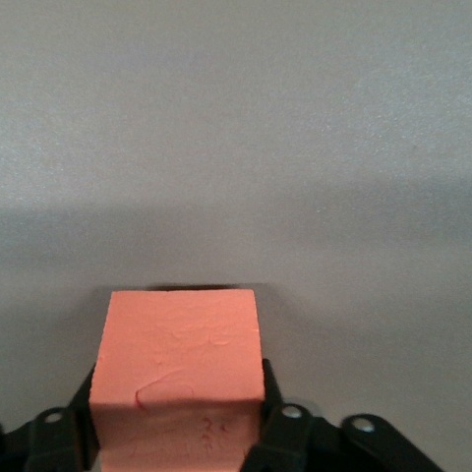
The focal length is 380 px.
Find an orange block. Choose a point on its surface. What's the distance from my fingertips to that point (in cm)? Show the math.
Where the fingertips would meet: pixel (182, 376), depth ~ 16.4 cm
Orange block: pixel (178, 392), depth ~ 12.5 cm
Ahead = object depth - fingertip depth = 12.5 - 16.4 = -3.9 cm
Right of the fingertips ~ 0.1 cm
Down from the fingertips ~ -0.9 cm
Total distance = sqrt(ahead**2 + right**2 + down**2) = sqrt((-3.9)**2 + 0.1**2 + (-0.9)**2) = 4.0 cm
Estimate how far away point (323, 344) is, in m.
0.189
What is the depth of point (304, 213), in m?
0.179
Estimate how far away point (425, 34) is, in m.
0.164
